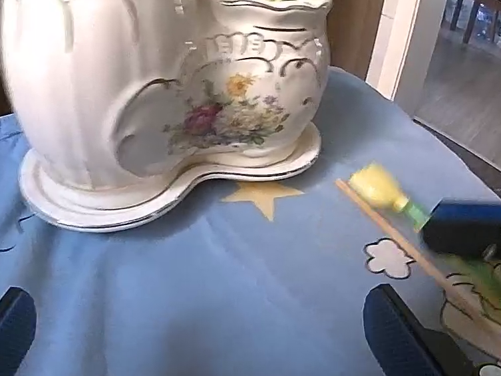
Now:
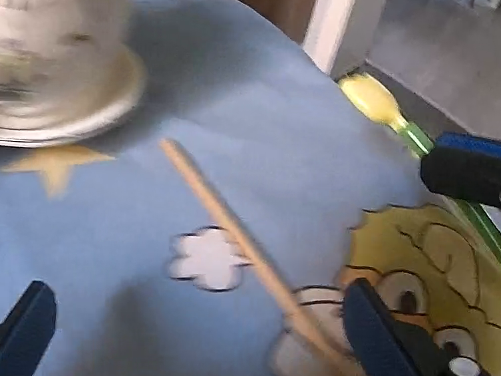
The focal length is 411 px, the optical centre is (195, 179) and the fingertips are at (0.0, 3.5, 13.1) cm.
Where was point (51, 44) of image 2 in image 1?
[293, 103]
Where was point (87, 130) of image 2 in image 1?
[296, 169]
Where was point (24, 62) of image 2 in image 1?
[274, 115]
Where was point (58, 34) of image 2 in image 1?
[299, 96]
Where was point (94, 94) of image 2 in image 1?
[297, 142]
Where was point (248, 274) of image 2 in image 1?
[416, 268]
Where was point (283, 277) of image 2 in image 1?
[437, 269]
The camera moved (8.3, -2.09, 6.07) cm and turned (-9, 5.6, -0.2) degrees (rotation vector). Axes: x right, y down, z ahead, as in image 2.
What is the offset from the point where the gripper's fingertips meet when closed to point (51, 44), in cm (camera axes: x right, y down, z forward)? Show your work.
Same point in image 1: (293, 103)
Lens distortion: too large to triangulate
Depth by eye ≈ 13.5 cm
Right of the camera ≈ -5.1 cm
Down from the camera ≈ -4.8 cm
From the fingertips = (right, down, depth) - fingertips = (-5.1, -4.8, 13.5) - (0.0, 3.5, 13.1) = (-5.1, -8.3, 0.4) cm
Between the fingers? no
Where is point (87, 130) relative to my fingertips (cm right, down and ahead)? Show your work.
Same point in image 1: (296, 169)
Lens distortion: small
Without the rotation = (296, 169) rotated by (9, -5.6, 0.2) degrees = (256, 105)
Disparity in x = 256 - 87 = 169 px
Pixels from centre = 256 - 195 = 61 px
Depth = (focal length · move right - pixels from centre · move ahead) / disparity = (411 · 8.3 - 61 · 6.07) / 169 = (3411.3 - 370.27) / 169 = 3041.03 / 169 = 18.0 cm
Right of the camera ≈ -4.9 cm
Down from the camera ≈ -2.2 cm
From the fingertips = (right, down, depth) - fingertips = (-4.9, -2.2, 18.0) - (0.0, 3.5, 13.1) = (-4.9, -5.7, 4.9) cm
Between the fingers? no
